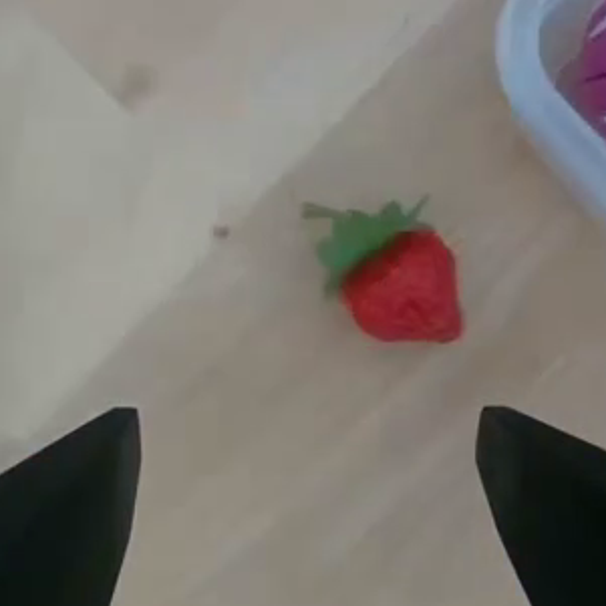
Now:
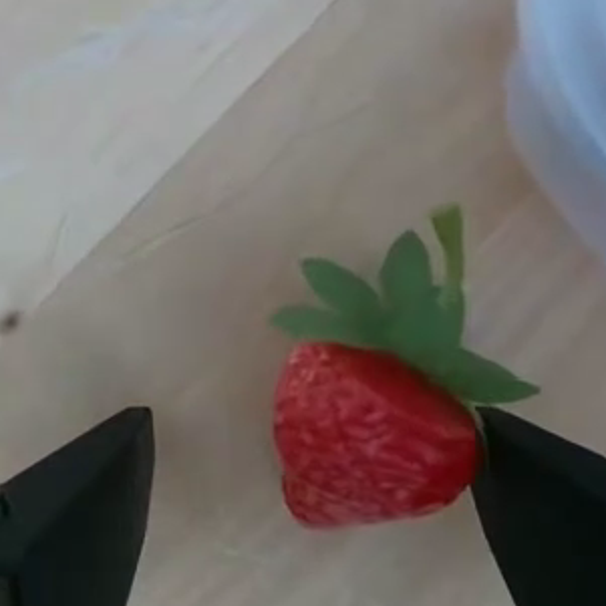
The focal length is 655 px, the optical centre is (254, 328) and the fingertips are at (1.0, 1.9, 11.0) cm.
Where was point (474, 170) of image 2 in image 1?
[490, 145]
